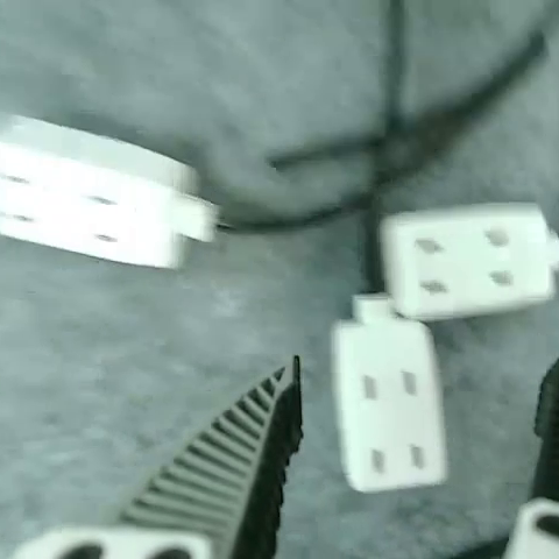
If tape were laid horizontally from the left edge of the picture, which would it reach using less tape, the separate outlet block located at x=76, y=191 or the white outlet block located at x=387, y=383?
the separate outlet block
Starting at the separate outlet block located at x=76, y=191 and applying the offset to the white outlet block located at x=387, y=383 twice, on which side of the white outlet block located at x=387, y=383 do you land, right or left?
right
